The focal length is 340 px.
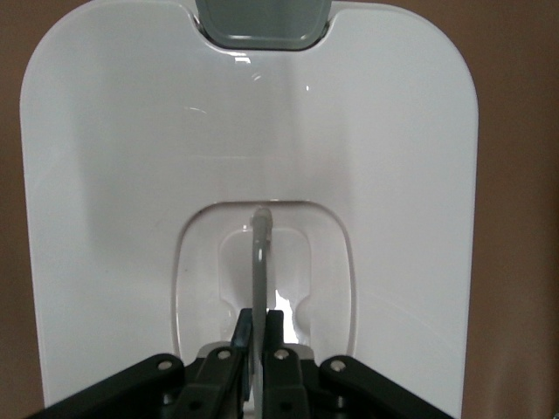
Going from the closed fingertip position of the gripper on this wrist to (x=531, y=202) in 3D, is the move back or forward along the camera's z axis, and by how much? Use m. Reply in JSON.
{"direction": "forward", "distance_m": 0.282}

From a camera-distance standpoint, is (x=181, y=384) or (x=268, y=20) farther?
(x=268, y=20)

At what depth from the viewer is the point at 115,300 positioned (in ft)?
0.557

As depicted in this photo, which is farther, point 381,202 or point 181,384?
point 381,202

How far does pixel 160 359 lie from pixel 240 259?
6.8 centimetres

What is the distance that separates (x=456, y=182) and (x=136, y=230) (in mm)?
164

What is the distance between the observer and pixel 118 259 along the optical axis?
16.8 cm

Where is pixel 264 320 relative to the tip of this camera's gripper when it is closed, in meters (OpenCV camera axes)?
(0.002, -0.013, -0.010)

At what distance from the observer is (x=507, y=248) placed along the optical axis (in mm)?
451

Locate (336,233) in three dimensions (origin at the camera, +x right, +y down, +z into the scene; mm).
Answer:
(28, 10, 174)

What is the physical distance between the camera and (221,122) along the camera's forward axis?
6.41 inches

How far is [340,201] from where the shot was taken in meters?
0.171

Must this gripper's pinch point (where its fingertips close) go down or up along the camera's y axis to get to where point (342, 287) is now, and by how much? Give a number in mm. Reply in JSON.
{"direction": "up", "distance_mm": 24}

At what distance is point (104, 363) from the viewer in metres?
0.172

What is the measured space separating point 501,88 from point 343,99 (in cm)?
38.2

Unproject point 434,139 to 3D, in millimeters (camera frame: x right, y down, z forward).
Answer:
(77, -38, 171)

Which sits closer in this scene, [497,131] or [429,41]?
[429,41]

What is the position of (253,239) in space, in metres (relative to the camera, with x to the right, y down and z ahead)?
(-0.014, 0.013, 0.166)

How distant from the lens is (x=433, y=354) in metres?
0.183

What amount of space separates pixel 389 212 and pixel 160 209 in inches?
4.54

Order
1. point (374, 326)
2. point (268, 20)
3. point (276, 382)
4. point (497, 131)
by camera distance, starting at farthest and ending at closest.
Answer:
point (497, 131) → point (374, 326) → point (268, 20) → point (276, 382)

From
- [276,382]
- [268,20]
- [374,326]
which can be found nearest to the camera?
[276,382]

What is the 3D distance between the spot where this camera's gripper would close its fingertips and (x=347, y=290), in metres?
0.051

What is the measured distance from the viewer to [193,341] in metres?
0.178

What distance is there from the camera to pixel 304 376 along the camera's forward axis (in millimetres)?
112

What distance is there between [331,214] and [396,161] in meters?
0.043

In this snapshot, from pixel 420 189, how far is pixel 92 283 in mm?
172
